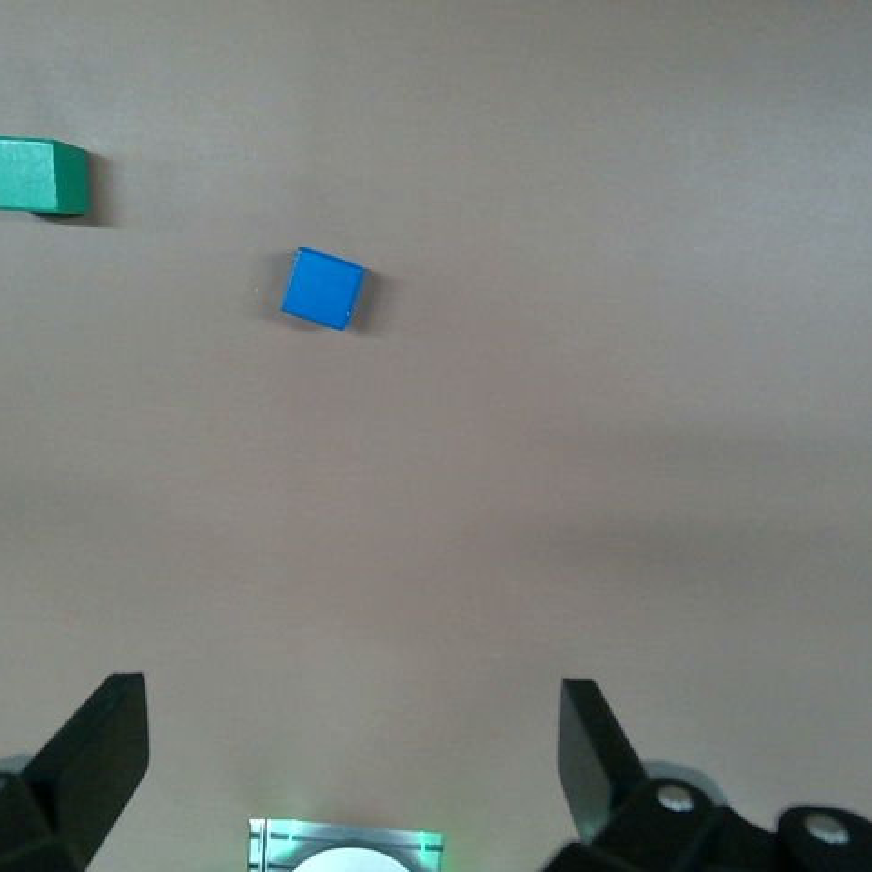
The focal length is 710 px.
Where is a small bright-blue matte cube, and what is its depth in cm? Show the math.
Position in the image: (324, 282)
Edge pixels: (288, 277), (354, 299)
Size in pixels = √((354 − 288)² + (299 − 277)²) = 70 px
Real size ≈ 5.1 cm
Distance = focal length × real size ÷ size in pixels = 710 × 5.1 ÷ 70 = 51.7 cm
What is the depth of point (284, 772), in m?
0.689
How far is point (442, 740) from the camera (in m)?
0.680
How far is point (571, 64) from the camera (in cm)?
52.2
